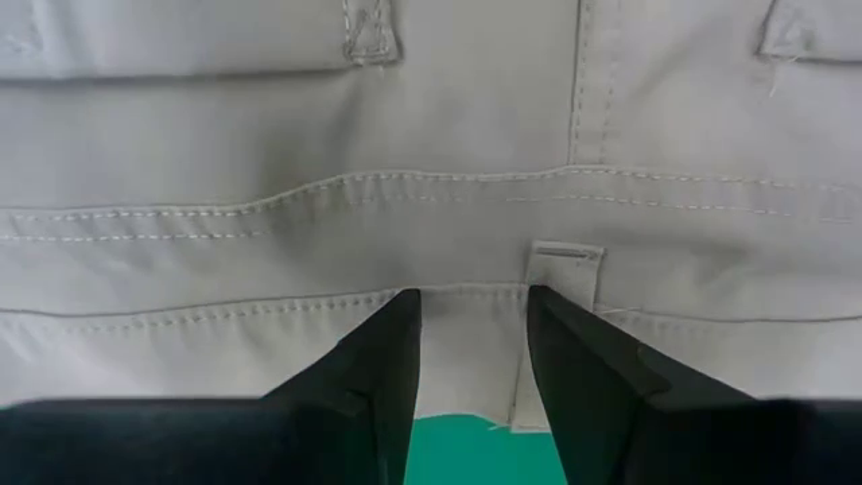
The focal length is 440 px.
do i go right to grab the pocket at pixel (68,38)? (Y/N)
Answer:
N.
